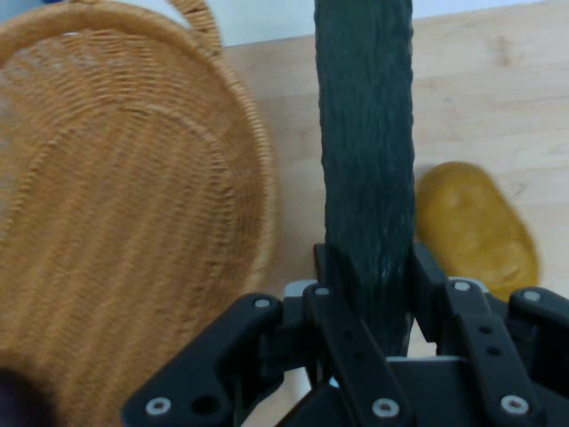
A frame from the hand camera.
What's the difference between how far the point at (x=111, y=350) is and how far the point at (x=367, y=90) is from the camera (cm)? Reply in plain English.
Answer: The point at (x=111, y=350) is more remote from the camera than the point at (x=367, y=90) by 20.4 centimeters.
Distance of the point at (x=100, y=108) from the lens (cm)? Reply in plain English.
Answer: From where the picture was taken, the point at (x=100, y=108) is about 40.3 centimeters away.
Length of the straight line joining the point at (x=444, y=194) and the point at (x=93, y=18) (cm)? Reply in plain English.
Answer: Going straight from the point at (x=444, y=194) to the point at (x=93, y=18) covers 25.8 centimeters.
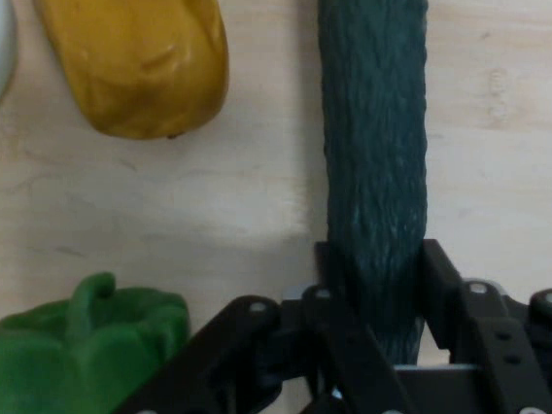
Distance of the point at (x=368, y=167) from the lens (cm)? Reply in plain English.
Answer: From where the picture was taken, the point at (x=368, y=167) is about 18.1 centimeters away.
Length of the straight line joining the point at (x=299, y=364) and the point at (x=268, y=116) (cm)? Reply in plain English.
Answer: Going straight from the point at (x=299, y=364) to the point at (x=268, y=116) covers 10.6 centimeters.
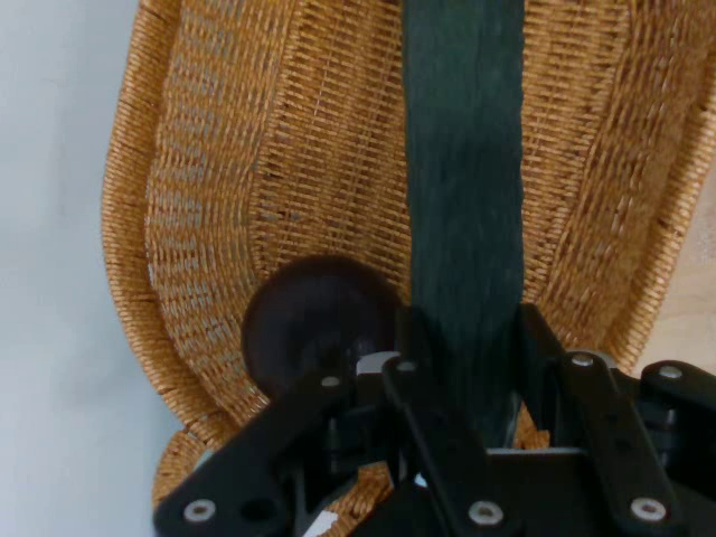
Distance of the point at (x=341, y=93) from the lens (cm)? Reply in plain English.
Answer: From where the picture was taken, the point at (x=341, y=93) is about 35.5 centimeters away.
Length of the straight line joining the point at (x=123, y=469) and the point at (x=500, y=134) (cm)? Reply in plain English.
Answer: Going straight from the point at (x=123, y=469) to the point at (x=500, y=134) covers 33.7 centimeters.
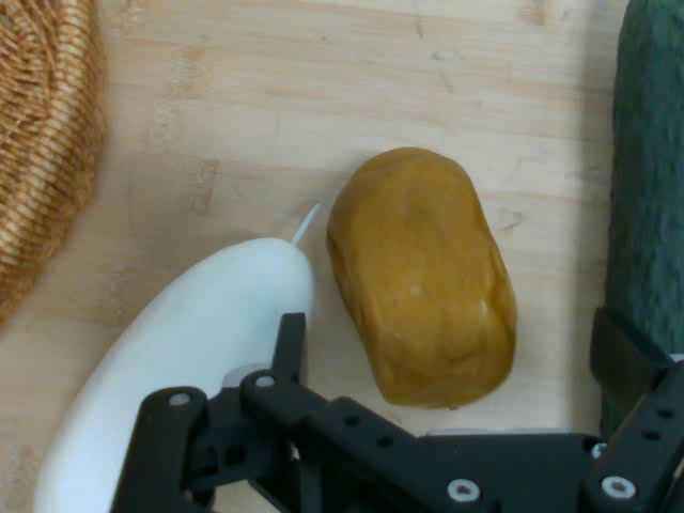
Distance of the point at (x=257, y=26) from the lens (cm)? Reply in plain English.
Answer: From where the picture was taken, the point at (x=257, y=26) is about 27.5 centimeters away.
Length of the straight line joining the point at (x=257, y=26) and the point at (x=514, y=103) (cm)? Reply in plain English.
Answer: Going straight from the point at (x=257, y=26) to the point at (x=514, y=103) covers 11.3 centimeters.
